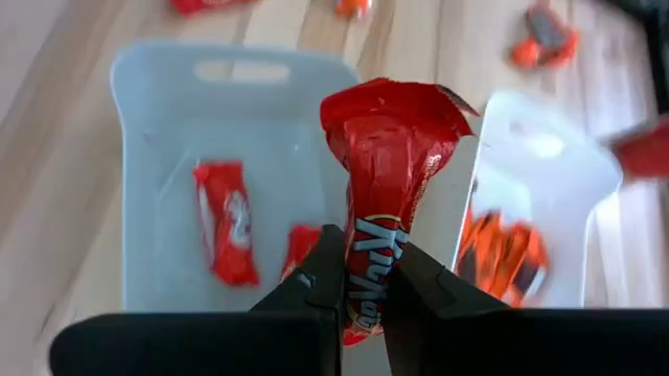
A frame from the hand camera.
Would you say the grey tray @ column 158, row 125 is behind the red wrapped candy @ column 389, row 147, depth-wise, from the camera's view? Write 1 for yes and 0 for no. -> 1
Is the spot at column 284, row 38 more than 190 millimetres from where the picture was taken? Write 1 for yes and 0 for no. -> 1
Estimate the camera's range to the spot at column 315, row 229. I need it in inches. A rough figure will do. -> Approximately 10 inches.
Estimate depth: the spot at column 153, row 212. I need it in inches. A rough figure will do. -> Its depth is about 9 inches.
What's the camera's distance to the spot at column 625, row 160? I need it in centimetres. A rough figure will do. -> Approximately 39 centimetres.
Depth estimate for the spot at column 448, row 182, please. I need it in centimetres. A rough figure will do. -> About 25 centimetres from the camera.
